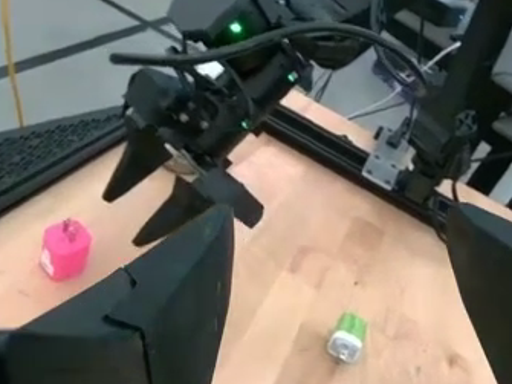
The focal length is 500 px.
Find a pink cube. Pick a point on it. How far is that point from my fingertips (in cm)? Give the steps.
Where the fingertips would meet: at (338, 220), depth ≈ 11.0 cm
Pink cube: at (63, 247), depth ≈ 42.4 cm
Ahead = object depth − fingertip depth = 42.4 − 11.0 = 31.4 cm
Right of the fingertips ≈ -20.7 cm
Down from the fingertips ≈ 7.8 cm
Total distance = √(ahead² + right² + down²) = √(31.4² + (-20.7)² + 7.8²) = 38.4 cm
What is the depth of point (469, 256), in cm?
9.5
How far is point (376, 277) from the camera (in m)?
0.60
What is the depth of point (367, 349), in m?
0.51
